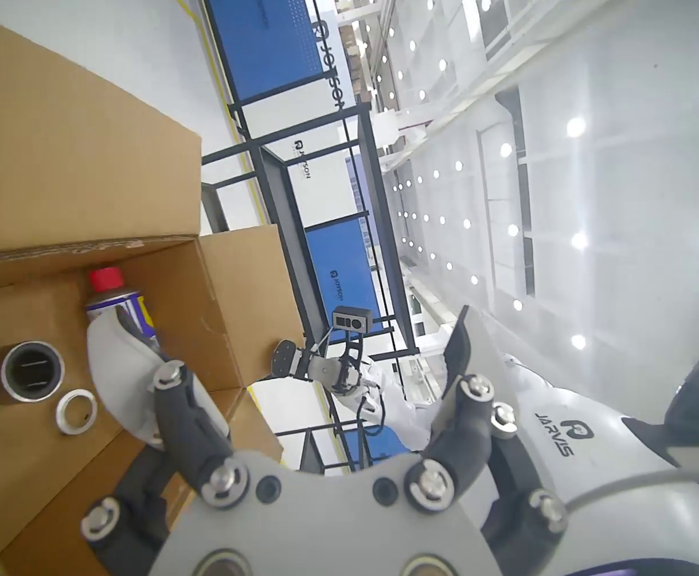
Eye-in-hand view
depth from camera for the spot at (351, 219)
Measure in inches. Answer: 122.0 in
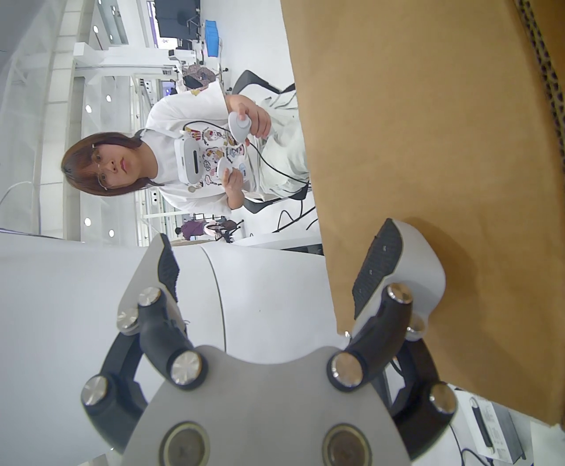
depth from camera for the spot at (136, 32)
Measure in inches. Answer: 169.2 in
